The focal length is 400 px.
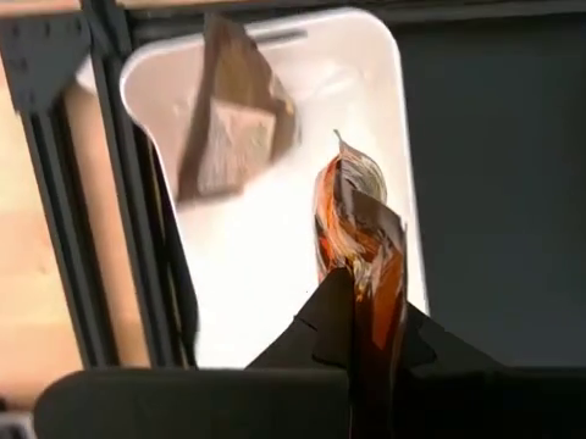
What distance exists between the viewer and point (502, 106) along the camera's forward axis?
0.262 m

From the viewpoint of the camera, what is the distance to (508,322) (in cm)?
30.2

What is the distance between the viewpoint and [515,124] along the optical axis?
265mm

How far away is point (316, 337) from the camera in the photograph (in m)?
0.067

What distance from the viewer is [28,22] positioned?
0.249 meters

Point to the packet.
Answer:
[371,293]

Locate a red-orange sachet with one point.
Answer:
(359, 232)

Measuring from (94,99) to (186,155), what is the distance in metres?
0.150

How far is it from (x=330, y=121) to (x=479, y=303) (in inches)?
7.10

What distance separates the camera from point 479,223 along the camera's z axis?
28.4 centimetres

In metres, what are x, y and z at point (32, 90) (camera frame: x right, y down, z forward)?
(-0.166, -0.082, 0.259)

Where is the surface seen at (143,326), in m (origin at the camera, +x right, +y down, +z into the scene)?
(-0.113, 0.081, 0.305)

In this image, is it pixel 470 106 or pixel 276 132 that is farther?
pixel 470 106

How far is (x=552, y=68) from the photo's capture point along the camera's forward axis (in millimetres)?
253

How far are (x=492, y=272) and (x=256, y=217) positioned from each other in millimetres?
182

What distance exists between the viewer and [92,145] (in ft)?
0.941

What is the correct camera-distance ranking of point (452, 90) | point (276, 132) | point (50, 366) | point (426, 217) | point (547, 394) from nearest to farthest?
point (547, 394)
point (276, 132)
point (452, 90)
point (426, 217)
point (50, 366)

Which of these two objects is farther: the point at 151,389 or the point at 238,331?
the point at 238,331

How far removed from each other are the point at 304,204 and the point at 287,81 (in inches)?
3.38
